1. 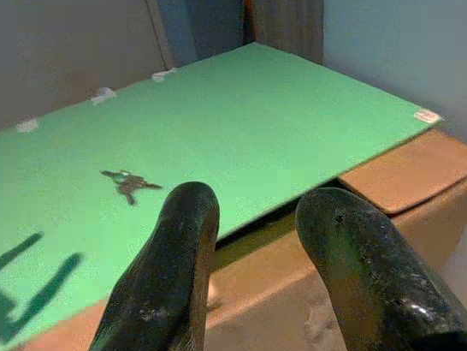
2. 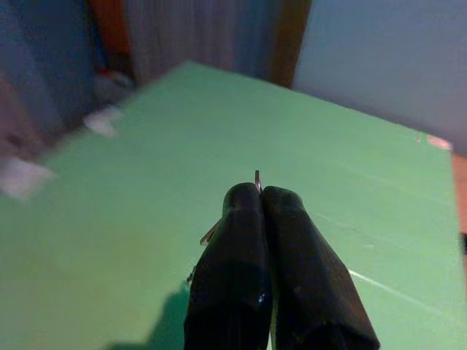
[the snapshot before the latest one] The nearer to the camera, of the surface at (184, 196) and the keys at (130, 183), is the surface at (184, 196).
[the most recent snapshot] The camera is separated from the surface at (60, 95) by 940 millimeters.
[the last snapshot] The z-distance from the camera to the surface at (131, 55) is 821 millimeters.
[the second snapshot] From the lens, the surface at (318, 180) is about 323 millimeters away.
